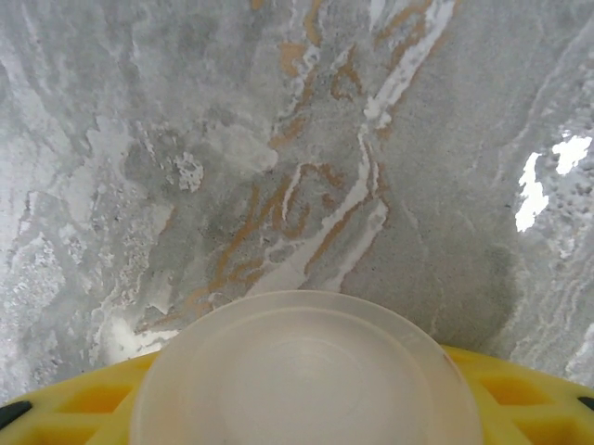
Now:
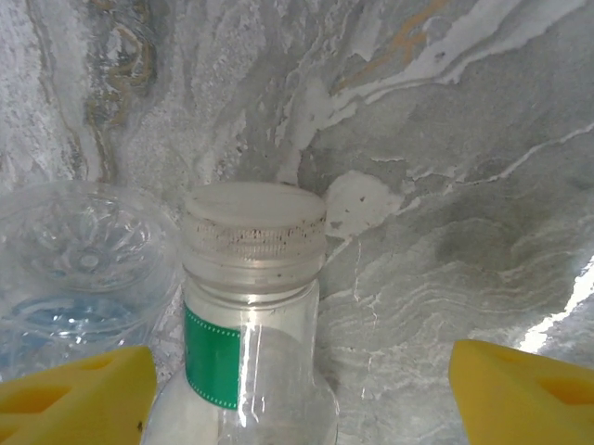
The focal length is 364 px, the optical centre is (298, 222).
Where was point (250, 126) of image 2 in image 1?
[62, 345]
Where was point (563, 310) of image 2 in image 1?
out of view
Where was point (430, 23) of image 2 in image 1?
[214, 296]
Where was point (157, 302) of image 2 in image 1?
out of view
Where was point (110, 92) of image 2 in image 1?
out of view
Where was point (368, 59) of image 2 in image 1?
[164, 312]
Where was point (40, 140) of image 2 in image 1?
out of view
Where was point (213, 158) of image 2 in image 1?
[28, 366]
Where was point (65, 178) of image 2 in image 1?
out of view
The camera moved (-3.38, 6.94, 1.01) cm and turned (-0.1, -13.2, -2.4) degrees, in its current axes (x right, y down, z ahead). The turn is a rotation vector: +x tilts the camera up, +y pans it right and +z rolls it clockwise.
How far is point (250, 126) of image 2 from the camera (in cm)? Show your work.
Match in image 1: (62, 345)
Lens distortion: small
With the camera's turn undone = (62, 345) rotated by (0.1, 13.2, 2.4) degrees = (163, 324)
Disparity in y = 324 - 126 = 198 px
Pixels from centre = 324 - 222 = 102 px
Depth = (focal length * move down - pixels from centre * move ahead) / disparity = (364 * 6.94 - 102 * 1.01) / 198 = (2526.16 - 103.02) / 198 = 2423.14 / 198 = 12.2 cm
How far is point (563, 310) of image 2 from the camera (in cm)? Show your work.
Match in image 1: out of view, so can't triangulate
Depth by eye: about 10.1 cm
